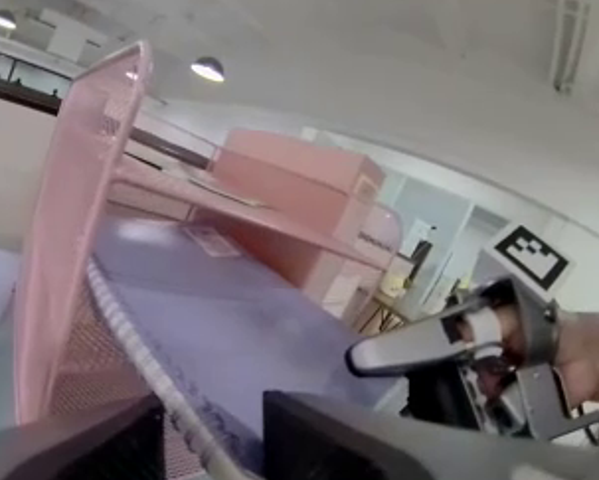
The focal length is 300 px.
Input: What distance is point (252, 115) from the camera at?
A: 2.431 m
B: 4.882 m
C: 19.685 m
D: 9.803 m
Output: B
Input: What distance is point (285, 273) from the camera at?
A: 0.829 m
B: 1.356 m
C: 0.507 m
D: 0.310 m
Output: D
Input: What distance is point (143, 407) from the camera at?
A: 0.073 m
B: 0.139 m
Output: A
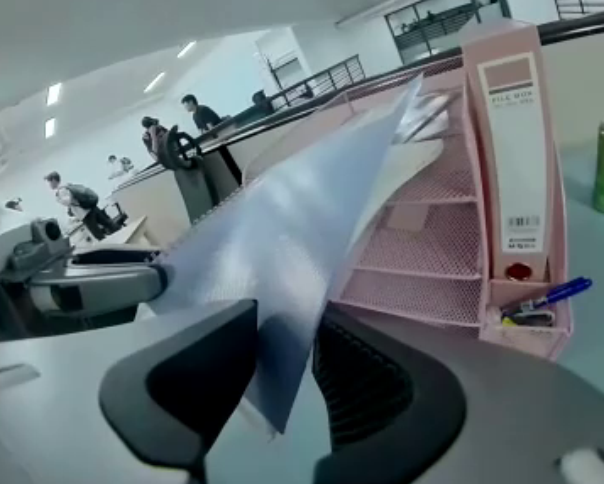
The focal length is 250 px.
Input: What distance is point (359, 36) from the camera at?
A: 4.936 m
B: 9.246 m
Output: A
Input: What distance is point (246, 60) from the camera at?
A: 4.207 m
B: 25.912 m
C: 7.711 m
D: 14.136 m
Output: A
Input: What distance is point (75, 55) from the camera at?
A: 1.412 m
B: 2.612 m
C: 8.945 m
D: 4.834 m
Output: A
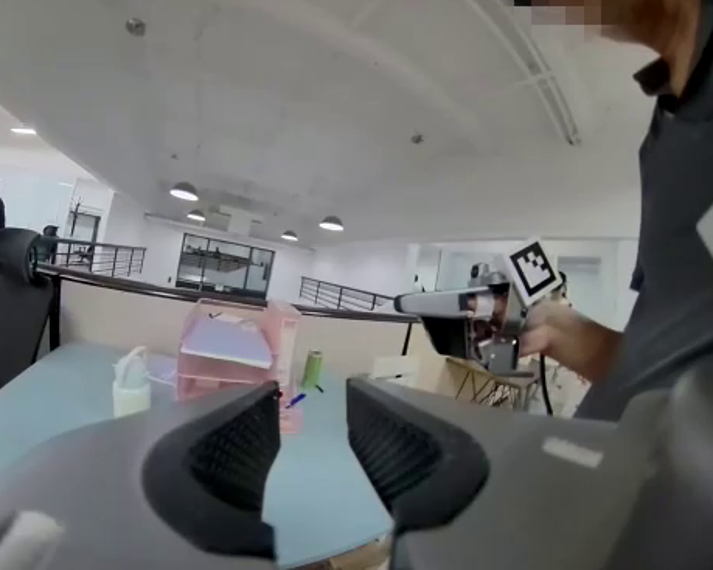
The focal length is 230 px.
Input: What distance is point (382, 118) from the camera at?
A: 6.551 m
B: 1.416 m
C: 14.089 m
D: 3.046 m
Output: D
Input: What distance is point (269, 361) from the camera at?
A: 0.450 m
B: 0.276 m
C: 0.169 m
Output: A
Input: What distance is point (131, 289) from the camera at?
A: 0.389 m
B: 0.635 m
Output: B
